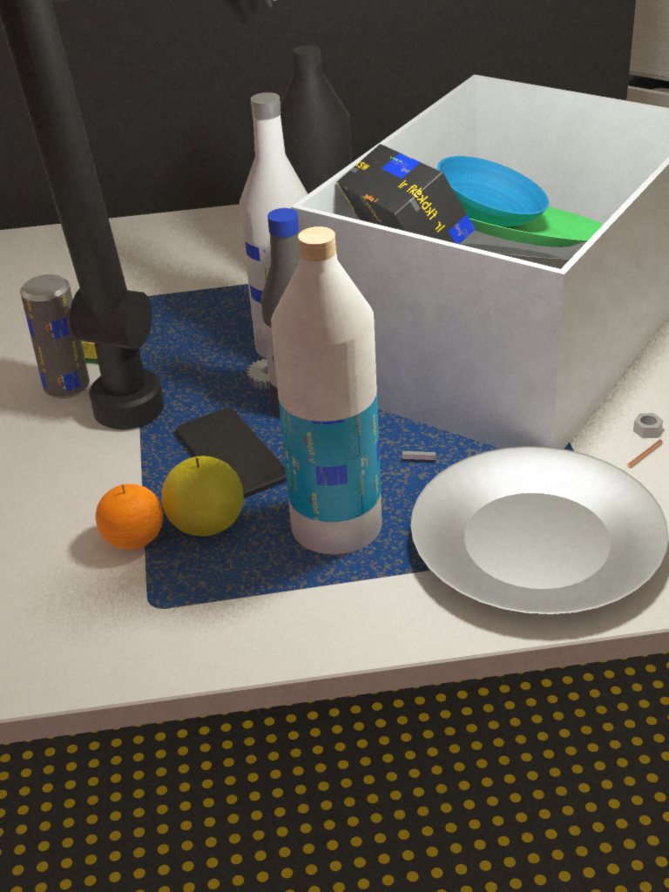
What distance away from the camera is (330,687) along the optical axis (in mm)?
1047

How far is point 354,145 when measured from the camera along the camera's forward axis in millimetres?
1805

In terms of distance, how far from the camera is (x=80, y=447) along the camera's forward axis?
1.315 metres

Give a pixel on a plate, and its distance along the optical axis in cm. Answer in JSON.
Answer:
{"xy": [539, 530], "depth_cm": 116.4}

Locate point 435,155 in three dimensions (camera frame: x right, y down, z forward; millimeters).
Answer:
(122, -348, 1476)

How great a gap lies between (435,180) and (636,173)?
1.216 feet

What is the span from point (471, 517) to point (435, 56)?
83.3 cm

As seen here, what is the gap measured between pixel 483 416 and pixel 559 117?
43.6 cm

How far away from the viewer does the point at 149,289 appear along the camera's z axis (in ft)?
5.174

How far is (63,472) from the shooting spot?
1.282 metres

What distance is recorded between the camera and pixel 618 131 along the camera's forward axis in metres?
1.442

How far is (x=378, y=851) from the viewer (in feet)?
5.473

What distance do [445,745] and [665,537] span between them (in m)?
0.785

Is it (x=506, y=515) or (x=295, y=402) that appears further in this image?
(x=506, y=515)

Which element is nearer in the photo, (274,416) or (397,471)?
(397,471)

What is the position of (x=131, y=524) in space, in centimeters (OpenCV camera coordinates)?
(-18.8, 7.3, 114.3)

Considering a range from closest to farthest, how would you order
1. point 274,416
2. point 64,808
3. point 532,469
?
point 532,469 < point 274,416 < point 64,808

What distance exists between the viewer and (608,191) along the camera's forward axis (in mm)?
1491
